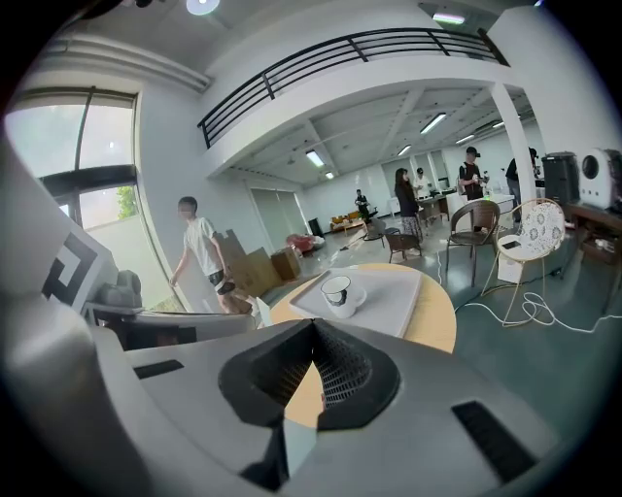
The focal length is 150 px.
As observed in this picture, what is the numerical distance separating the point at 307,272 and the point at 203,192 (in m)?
2.63

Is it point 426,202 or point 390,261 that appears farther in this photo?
point 426,202

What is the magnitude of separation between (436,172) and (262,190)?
6.27 meters

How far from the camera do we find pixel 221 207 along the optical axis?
238.3 centimetres

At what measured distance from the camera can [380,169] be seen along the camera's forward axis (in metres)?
4.69

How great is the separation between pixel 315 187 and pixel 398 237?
4.33 m

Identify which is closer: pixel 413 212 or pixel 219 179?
pixel 413 212

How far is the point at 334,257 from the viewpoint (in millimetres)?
3646

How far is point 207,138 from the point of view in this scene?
2082mm

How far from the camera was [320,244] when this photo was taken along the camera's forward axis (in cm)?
506.9

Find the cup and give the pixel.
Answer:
(337,290)

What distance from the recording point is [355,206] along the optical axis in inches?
208.61

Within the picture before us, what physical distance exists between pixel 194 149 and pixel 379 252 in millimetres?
4136

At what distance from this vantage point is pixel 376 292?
1.324 ft

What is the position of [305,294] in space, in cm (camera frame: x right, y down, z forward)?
(-2.6, 17.7, 54.2)

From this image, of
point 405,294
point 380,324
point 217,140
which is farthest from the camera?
point 217,140

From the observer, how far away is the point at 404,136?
3.46 meters

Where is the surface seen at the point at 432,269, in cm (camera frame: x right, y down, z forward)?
(142.8, 25.4, 145.0)
